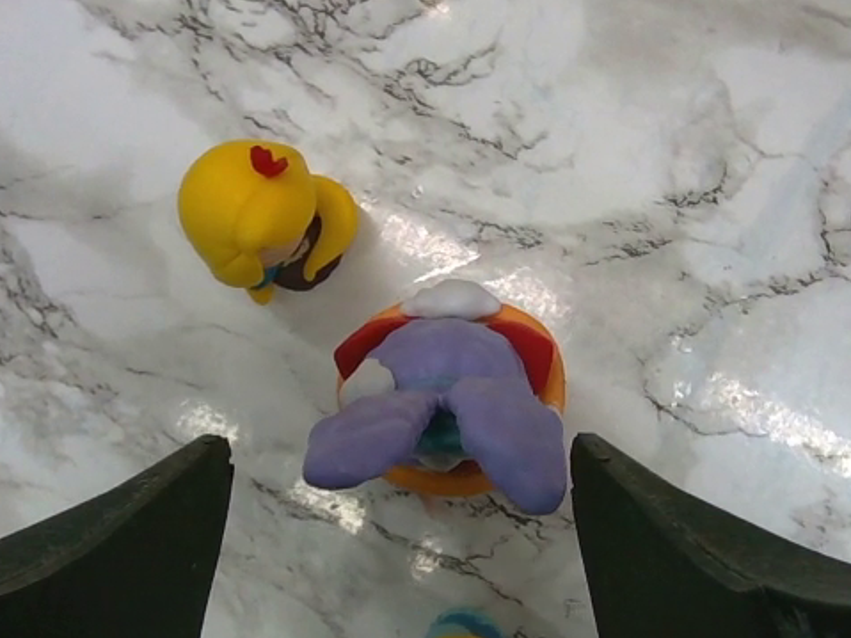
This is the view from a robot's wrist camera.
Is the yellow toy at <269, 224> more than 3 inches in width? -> No
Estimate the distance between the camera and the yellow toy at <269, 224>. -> The yellow toy at <269, 224> sits about 6.4 inches away.
